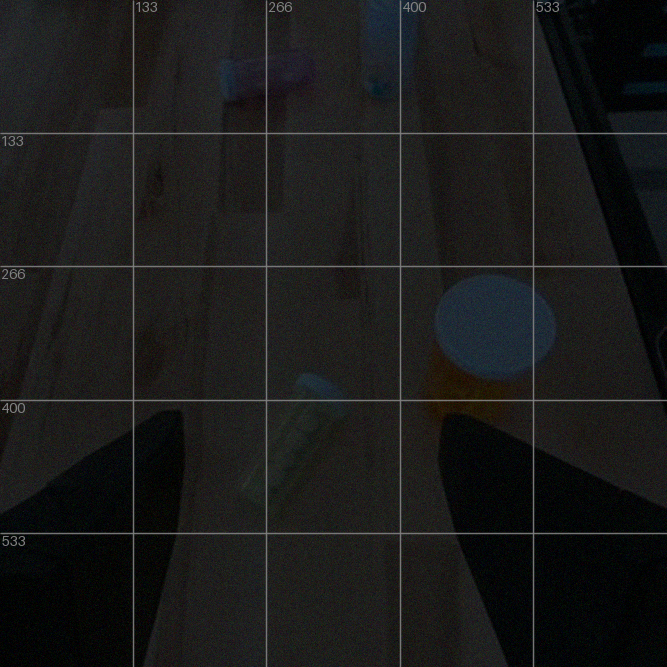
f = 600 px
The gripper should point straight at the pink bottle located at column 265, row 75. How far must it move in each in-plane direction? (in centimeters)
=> Just 1.3 cm left and 8.5 cm up.
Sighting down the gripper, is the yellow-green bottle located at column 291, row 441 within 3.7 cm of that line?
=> No
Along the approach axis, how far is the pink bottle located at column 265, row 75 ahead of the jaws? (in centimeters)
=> 34.3 cm along the approach axis.
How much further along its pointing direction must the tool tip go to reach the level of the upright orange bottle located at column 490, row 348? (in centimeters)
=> Approximately 11.6 cm.
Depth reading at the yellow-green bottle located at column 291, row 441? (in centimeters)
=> Approximately 28.4 cm.
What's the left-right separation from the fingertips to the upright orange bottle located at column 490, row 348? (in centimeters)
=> From here, 7.3 cm right.
